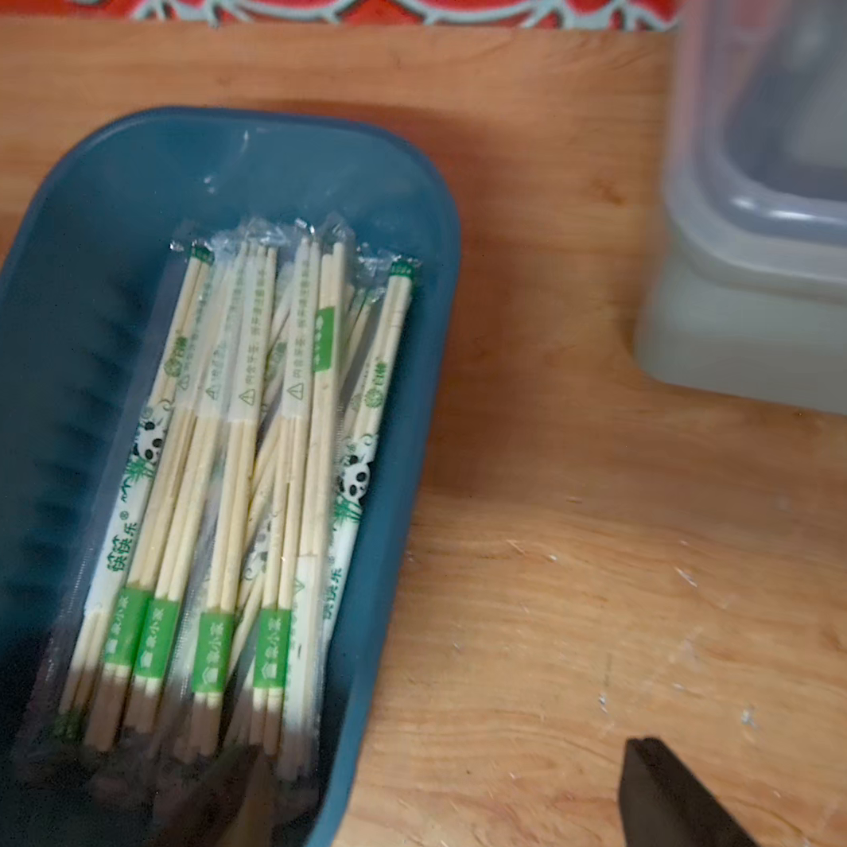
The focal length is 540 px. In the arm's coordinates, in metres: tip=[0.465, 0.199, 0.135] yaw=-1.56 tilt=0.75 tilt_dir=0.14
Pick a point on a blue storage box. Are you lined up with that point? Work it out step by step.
Blue storage box: at (172, 173)
Spot straight below the gripper: (482, 696)
Error right in the image: about -0.137 m
Error up in the image: about 0.205 m
Image right, in the arm's axes = (cos(yaw), sin(yaw)) = (cos(-1.56), sin(-1.56)) = (0.011, -1.000)
Image up, in the arm's axes = (-sin(yaw), cos(yaw)) = (1.000, 0.011)
Move = error right * image right + error up * image up = -0.137 * (0.011, -1.000) + 0.205 * (1.000, 0.011) = (0.203, 0.139) m
New position = tip + move = (0.465, 0.199) + (0.203, 0.139) = (0.668, 0.338) m
Length of the move = sqrt(0.203^2 + 0.139^2) = 0.246 m
Lined up (within 0.02 m)? 0.246 >= 0.02, so no
